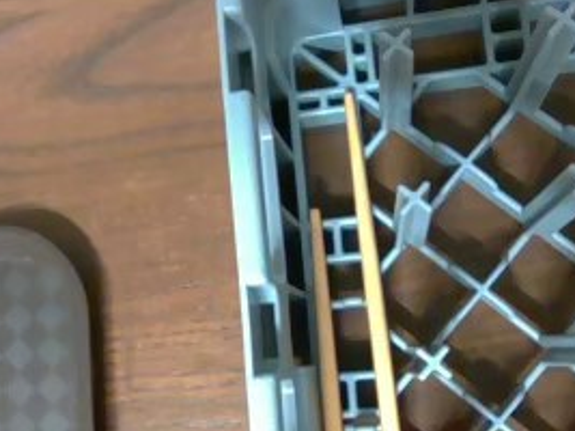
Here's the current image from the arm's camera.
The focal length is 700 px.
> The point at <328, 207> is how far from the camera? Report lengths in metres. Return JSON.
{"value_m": 0.323}
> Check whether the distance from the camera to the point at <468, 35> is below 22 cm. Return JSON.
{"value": false}
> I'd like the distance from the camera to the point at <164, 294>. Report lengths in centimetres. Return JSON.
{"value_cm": 33.3}
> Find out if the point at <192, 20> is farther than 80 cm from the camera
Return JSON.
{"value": false}
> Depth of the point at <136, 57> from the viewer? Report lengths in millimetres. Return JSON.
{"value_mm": 360}
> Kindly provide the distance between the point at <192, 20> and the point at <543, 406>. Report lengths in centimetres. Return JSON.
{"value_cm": 24.5}
